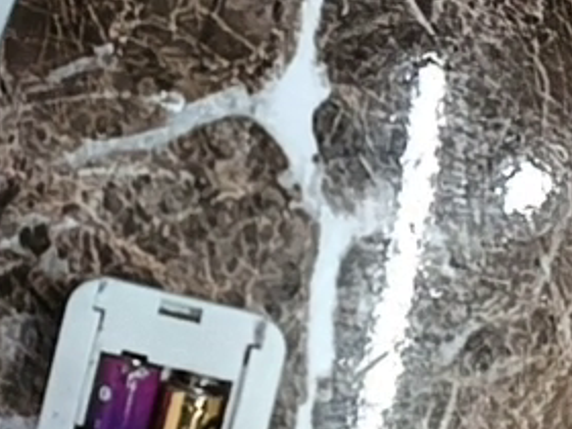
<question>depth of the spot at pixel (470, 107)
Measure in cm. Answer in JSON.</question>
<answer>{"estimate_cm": 14.2}</answer>
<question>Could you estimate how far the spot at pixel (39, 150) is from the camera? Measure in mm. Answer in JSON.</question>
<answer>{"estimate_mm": 124}</answer>
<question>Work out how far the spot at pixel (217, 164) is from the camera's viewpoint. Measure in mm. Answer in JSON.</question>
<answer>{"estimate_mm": 131}</answer>
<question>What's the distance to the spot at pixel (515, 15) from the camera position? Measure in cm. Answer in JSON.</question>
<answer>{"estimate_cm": 14.6}</answer>
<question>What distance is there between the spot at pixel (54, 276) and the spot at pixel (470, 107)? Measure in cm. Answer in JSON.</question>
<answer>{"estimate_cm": 9.0}</answer>
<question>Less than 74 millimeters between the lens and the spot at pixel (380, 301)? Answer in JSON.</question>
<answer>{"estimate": false}</answer>
